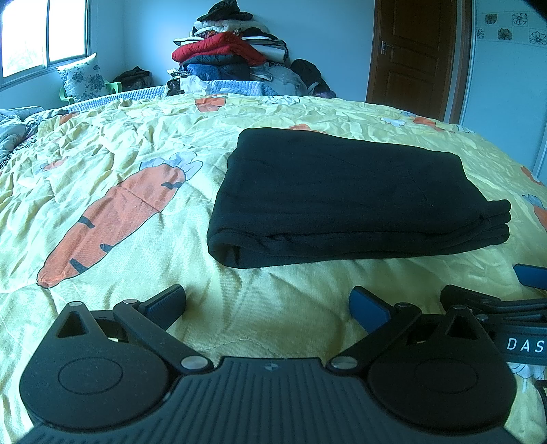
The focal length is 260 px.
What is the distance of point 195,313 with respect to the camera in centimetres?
13.3

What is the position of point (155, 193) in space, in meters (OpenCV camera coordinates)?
(-0.115, -0.036, 0.231)

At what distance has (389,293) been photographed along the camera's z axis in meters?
0.146

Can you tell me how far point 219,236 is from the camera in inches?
5.99

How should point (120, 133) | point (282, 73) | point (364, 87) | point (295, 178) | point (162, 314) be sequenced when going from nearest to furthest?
point (162, 314)
point (295, 178)
point (120, 133)
point (282, 73)
point (364, 87)

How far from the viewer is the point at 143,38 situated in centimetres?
181.1

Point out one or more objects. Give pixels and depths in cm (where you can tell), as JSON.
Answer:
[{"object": "yellow carrot-print bedspread", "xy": [119, 164], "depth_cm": 27.9}, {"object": "brown door", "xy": [414, 57], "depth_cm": 166.8}, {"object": "window", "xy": [41, 37]}, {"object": "floral pillow", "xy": [81, 79], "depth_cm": 131.9}]

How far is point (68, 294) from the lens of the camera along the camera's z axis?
0.420 ft

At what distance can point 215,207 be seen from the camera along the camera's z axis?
17.8cm

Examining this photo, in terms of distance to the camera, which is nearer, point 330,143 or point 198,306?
point 198,306

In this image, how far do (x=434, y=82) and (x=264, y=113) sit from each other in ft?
7.660

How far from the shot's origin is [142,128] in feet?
1.265

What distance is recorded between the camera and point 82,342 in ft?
0.182

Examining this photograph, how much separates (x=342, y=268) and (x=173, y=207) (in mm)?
148

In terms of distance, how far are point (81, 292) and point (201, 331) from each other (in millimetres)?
92

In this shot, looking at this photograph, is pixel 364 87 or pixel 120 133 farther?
pixel 364 87

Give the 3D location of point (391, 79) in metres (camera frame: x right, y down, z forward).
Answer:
(1.110, -1.394, 1.866)

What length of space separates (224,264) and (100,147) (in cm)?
35.6
